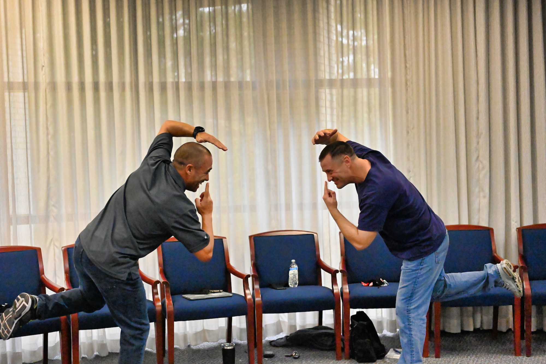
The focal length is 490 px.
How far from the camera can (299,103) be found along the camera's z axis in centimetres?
477

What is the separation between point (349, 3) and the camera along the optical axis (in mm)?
4734

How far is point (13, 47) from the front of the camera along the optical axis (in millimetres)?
4422

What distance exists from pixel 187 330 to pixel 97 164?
5.76ft

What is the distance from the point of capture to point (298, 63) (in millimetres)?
4742

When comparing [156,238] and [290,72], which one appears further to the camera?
[290,72]

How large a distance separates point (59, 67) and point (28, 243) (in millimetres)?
1612

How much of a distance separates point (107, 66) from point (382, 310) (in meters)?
3.43

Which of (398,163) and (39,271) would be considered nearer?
(39,271)

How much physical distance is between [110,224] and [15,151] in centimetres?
223

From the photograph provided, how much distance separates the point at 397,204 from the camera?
2867 millimetres

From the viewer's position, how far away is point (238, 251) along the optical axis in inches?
185

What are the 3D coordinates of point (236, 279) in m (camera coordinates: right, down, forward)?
(-0.35, 0.93, 4.73)

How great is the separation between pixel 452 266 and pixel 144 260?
279 centimetres

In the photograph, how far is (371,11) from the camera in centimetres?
476

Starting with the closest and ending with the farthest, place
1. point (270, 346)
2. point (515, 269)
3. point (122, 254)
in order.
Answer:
point (122, 254) → point (515, 269) → point (270, 346)

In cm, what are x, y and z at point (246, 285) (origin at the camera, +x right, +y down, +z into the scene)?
(-21, 83, 398)

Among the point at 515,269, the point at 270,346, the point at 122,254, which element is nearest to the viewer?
the point at 122,254

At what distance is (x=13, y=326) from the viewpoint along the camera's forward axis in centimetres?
293

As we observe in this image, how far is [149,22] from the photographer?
4637 mm

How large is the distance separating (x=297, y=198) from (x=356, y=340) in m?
1.45

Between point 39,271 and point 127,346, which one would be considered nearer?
point 127,346

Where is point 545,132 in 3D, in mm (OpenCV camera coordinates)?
(2613, -480, 4754)
